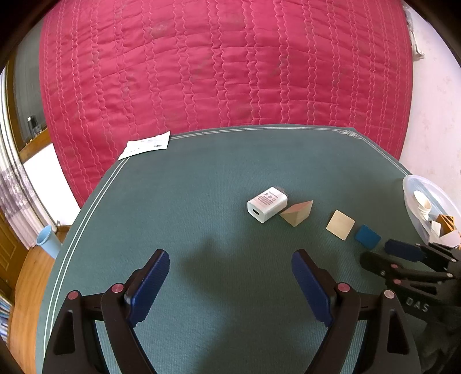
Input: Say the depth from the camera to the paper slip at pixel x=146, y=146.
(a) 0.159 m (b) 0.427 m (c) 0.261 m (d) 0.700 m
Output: (b)
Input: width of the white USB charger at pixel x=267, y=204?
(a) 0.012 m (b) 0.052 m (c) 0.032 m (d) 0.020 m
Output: (c)
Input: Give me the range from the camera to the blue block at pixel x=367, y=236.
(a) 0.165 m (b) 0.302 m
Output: (a)
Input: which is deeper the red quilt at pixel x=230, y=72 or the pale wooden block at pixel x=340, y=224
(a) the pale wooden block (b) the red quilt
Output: (b)
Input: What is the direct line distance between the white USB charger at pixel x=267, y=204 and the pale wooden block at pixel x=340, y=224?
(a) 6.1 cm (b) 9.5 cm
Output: (b)
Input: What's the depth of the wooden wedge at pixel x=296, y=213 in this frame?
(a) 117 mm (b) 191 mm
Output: (b)
